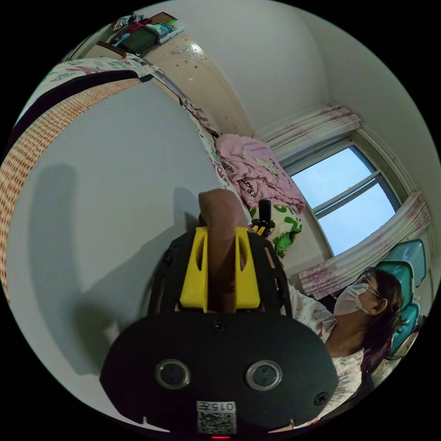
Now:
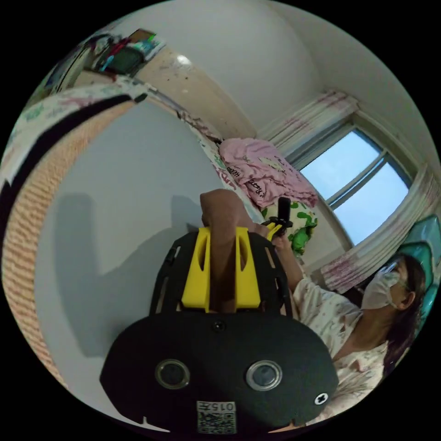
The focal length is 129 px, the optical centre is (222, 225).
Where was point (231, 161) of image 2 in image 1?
[227, 156]
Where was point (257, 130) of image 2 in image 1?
[255, 130]
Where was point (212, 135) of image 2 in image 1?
[211, 127]
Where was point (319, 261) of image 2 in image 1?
[298, 266]
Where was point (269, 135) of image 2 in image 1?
[266, 137]
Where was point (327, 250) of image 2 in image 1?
[307, 256]
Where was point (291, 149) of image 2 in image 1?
[285, 155]
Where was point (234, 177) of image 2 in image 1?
[227, 173]
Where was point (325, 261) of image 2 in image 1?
[304, 266]
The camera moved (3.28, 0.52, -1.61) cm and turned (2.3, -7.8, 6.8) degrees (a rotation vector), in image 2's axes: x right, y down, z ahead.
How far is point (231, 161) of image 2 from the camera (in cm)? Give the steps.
Same point in image 1: (227, 156)
Lens distortion: too large to triangulate
Depth ≈ 113.1 cm
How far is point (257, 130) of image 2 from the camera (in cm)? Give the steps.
Same point in image 1: (255, 130)
Lens distortion: too large to triangulate
Depth ≈ 253.2 cm
